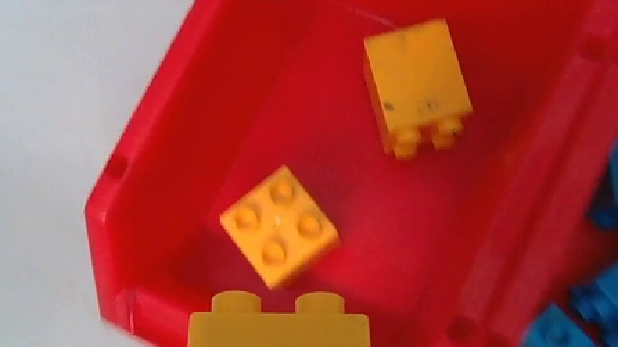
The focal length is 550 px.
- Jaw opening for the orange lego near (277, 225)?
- 3.2 centimetres.
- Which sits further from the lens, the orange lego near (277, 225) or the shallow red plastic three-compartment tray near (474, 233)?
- The orange lego.
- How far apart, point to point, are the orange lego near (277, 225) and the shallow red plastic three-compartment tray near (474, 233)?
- 6.8 centimetres.
